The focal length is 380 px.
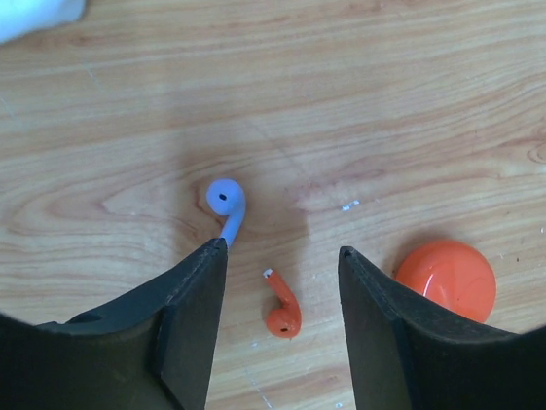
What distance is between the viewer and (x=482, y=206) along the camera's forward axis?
19.1 cm

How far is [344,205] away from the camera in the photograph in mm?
180

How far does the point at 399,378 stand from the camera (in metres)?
0.067

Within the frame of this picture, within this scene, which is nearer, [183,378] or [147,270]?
[183,378]

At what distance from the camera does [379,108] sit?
17.6 cm

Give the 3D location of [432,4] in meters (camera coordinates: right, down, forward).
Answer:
(0.074, -0.093, 0.173)

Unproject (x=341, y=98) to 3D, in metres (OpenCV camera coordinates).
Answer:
(0.031, -0.048, 0.173)

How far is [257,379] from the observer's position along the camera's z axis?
0.608 feet

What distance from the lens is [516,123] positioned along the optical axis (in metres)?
0.187

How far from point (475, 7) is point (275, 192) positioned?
0.130 m

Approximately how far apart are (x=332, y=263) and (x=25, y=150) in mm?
142

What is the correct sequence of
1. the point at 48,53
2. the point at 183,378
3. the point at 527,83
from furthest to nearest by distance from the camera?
1. the point at 527,83
2. the point at 48,53
3. the point at 183,378

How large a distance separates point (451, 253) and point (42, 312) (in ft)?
0.602

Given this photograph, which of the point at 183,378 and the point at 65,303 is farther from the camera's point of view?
the point at 65,303

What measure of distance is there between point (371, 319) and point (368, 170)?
10.2 centimetres

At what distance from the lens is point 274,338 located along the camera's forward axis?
0.603ft

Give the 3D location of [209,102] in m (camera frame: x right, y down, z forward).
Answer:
(-0.027, -0.044, 0.165)

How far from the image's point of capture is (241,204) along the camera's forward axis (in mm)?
171

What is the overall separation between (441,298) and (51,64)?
0.194 m

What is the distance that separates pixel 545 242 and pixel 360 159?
4.54 inches

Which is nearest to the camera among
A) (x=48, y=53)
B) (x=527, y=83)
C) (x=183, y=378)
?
(x=183, y=378)

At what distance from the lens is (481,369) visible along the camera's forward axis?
0.149 ft

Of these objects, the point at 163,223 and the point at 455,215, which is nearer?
the point at 163,223
